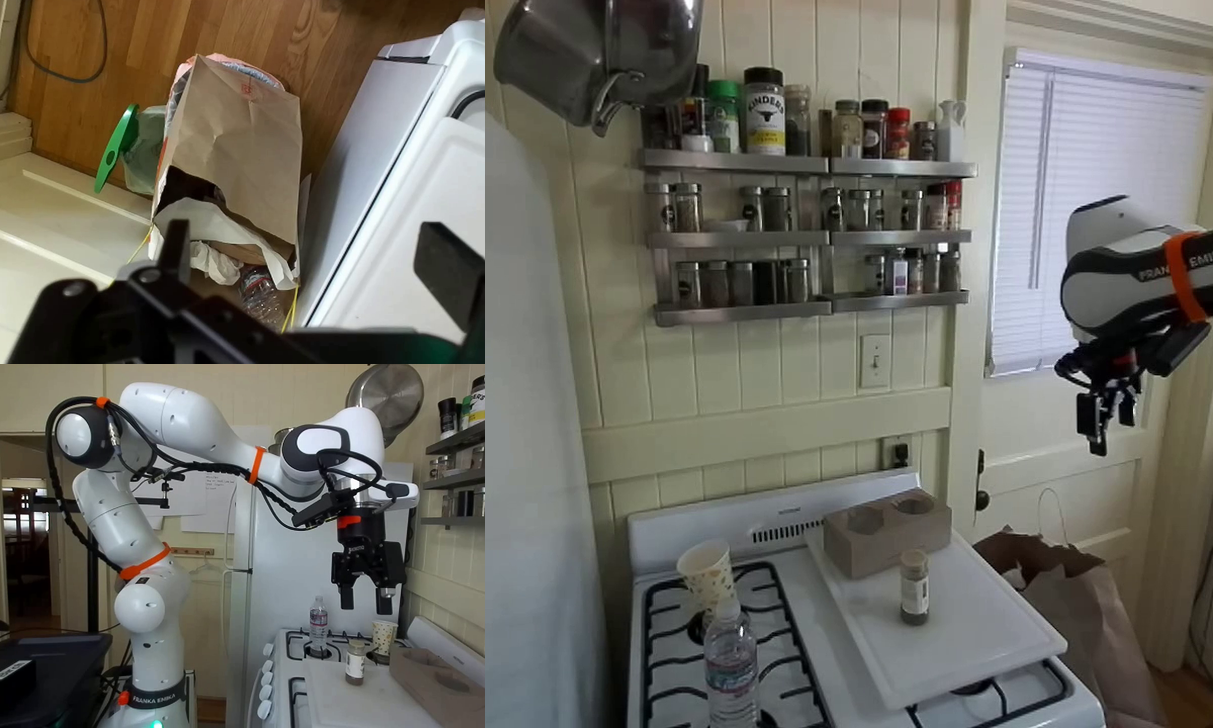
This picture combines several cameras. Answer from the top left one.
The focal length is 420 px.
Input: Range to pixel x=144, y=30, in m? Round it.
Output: 1.34 m
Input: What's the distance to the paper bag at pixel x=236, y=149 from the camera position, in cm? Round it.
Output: 60 cm
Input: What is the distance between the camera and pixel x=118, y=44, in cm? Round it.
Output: 137 cm
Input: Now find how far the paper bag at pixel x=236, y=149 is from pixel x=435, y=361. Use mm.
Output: 517 mm
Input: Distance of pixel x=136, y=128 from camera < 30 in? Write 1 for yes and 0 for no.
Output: 0
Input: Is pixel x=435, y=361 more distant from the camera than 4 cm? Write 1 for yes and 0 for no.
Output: 1
